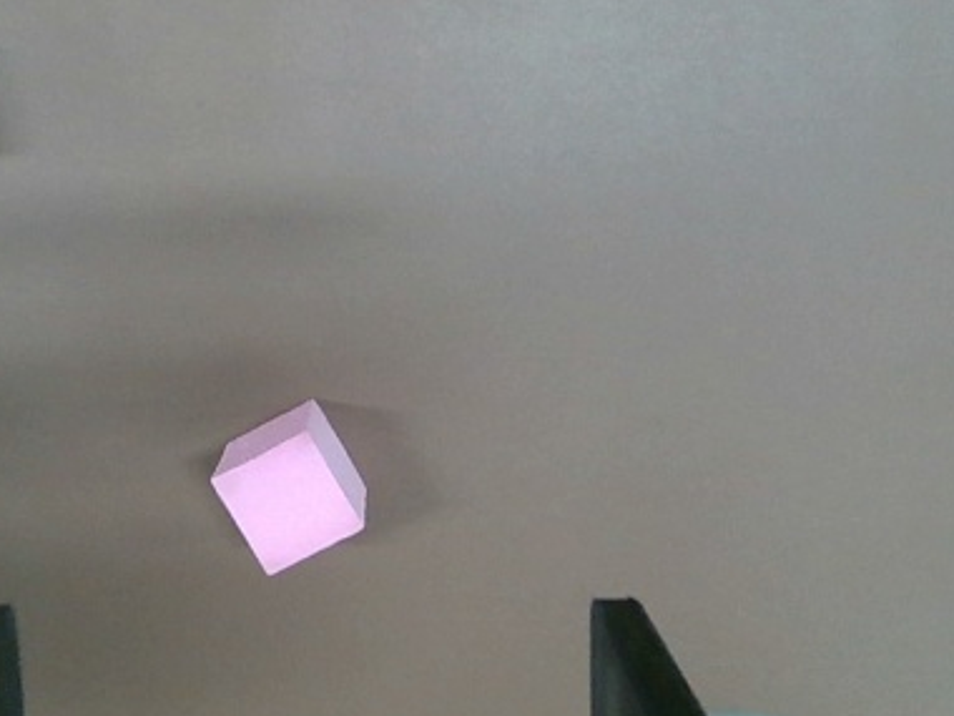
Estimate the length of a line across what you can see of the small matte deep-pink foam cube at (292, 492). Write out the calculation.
Actual size ≈ 7.7 cm
Endpoints: (258, 427), (322, 550)
Size in pixels = √((322 − 258)² + (550 − 427)²) = 139 px
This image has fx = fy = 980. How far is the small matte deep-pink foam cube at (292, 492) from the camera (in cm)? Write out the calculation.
Distance = focal length × actual size ÷ size in pixels = 980 × 7.7 ÷ 139 = 54.3 cm
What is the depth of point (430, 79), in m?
0.54
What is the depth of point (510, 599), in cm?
58.1
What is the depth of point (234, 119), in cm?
54.9
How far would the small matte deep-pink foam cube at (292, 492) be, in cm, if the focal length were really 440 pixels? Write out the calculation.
Distance = focal length × actual size ÷ size in pixels = 440 × 7.7 ÷ 139 = 24.4 cm
